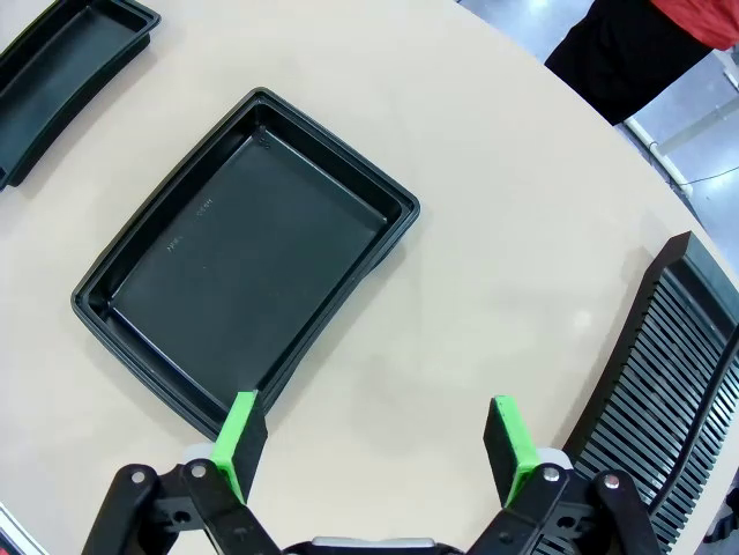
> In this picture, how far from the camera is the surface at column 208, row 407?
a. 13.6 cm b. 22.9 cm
b
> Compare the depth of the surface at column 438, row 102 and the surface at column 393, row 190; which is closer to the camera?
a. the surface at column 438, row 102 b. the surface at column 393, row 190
b
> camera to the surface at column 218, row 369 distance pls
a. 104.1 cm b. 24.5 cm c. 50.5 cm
b
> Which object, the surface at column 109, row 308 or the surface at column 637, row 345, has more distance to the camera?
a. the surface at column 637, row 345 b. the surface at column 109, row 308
a
